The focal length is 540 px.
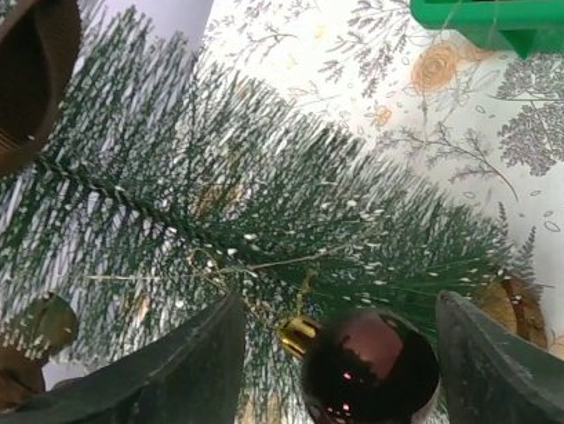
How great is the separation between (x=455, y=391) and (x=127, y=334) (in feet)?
0.388

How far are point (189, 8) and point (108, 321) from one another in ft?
2.191

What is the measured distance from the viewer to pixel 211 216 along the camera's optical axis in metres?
0.182

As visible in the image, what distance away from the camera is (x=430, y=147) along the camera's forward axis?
36.9cm

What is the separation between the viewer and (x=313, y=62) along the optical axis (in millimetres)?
505

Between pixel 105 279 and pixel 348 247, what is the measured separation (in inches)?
3.27

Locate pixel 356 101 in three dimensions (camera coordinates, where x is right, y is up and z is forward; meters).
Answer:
(0.061, 0.090, 0.442)

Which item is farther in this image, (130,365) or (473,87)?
(473,87)

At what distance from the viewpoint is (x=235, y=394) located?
135 mm

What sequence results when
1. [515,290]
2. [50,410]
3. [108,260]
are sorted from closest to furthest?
1. [50,410]
2. [108,260]
3. [515,290]

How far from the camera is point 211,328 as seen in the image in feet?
0.382

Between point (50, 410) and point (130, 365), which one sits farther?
point (130, 365)

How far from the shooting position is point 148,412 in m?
0.080

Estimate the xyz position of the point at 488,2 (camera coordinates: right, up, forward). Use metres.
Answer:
(0.113, 0.115, 0.290)

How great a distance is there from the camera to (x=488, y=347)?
0.097 m

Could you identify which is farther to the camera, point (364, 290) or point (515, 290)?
point (515, 290)

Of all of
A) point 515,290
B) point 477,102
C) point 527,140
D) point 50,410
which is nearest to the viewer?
point 50,410

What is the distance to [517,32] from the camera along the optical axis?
0.996 ft

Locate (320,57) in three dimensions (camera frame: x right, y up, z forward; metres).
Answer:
(0.036, 0.141, 0.499)

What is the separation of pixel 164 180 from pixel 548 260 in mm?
213

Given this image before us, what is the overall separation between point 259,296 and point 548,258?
0.179 meters

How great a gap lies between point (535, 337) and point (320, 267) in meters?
0.143

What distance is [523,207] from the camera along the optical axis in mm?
302
